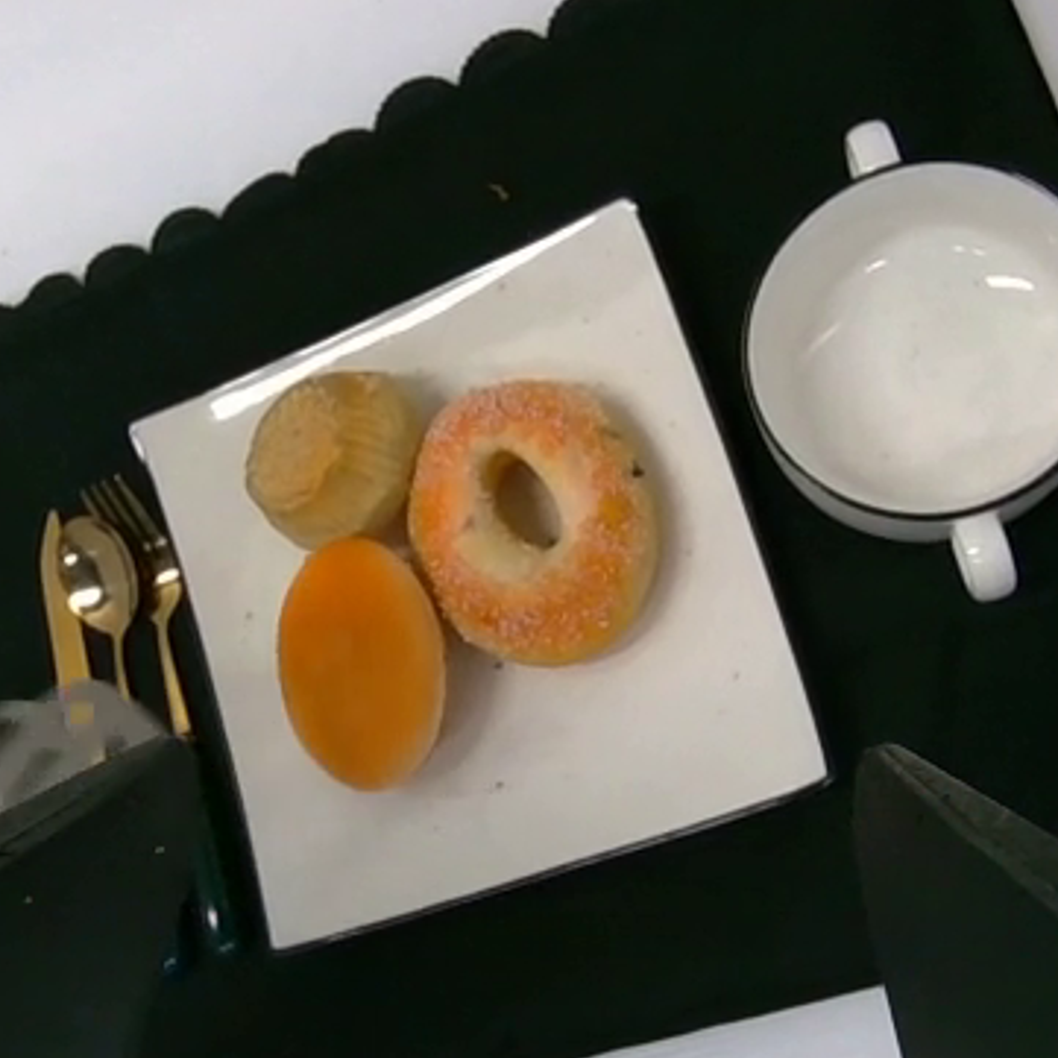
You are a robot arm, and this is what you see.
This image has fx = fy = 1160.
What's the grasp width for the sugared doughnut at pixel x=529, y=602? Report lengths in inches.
I'd put it at 3.3 inches.
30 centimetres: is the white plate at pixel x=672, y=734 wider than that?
No
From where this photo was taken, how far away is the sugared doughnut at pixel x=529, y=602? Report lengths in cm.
I'd estimate 37.3 centimetres.
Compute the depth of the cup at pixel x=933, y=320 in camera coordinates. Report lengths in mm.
Looks like 370 millimetres.
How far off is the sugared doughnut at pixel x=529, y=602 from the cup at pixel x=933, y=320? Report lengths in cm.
~15.9 centimetres
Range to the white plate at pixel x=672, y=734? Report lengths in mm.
The camera is 384 millimetres from the white plate at pixel x=672, y=734.
